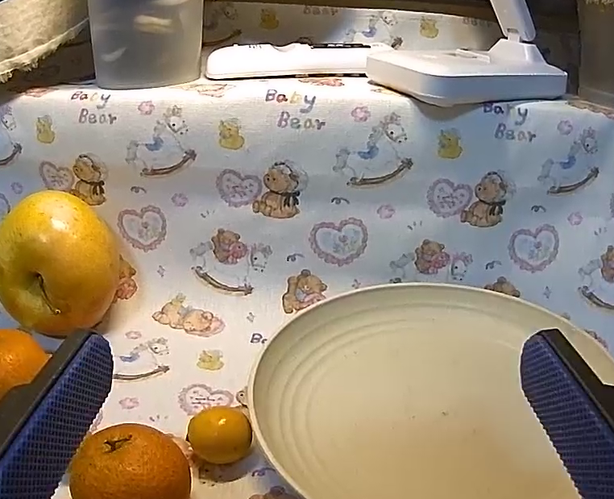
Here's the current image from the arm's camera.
The range from the camera to the spot at (x=39, y=323) is 27 cm.
Measured from the camera, the lidded plastic tub at (x=147, y=13) sits behind the plate at (x=421, y=419) by 4 cm.
In the comparison between the spot at (x=330, y=433) and the spot at (x=307, y=119), the closer to the camera is the spot at (x=330, y=433).
The actual distance between the lidded plastic tub at (x=147, y=13) and the apple at (x=53, y=262) is close to 16 cm.
Comparing how far the spot at (x=162, y=289) and the white desk lamp at (x=467, y=72) are from the camera, the nearer is the white desk lamp at (x=467, y=72).
The camera's distance to the apple at (x=53, y=262) comes out to 26 cm.
